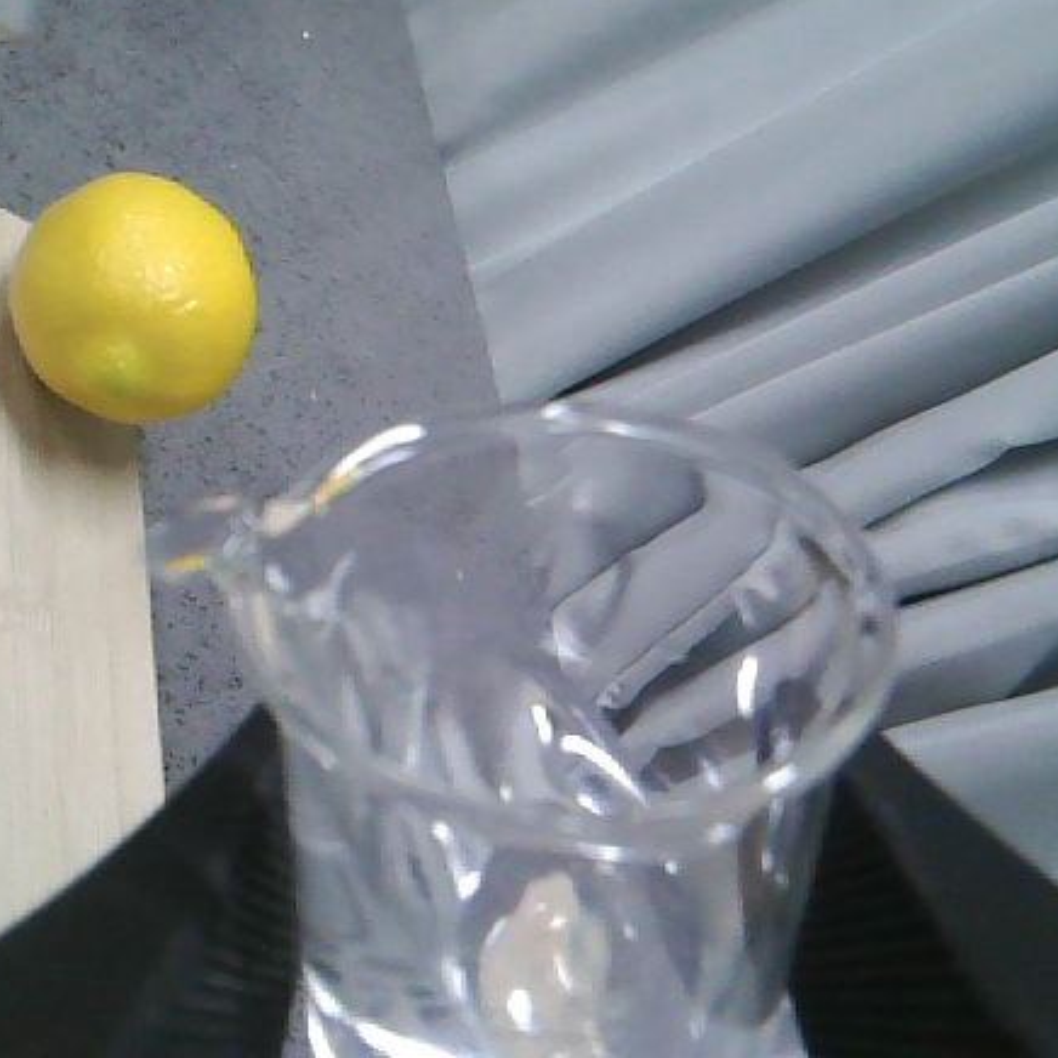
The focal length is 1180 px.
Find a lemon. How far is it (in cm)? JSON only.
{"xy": [129, 282], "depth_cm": 31.0}
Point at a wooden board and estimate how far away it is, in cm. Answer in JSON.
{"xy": [1, 493], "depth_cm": 31.6}
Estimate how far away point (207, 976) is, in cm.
7.9
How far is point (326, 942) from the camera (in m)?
0.100
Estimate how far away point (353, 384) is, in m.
0.550
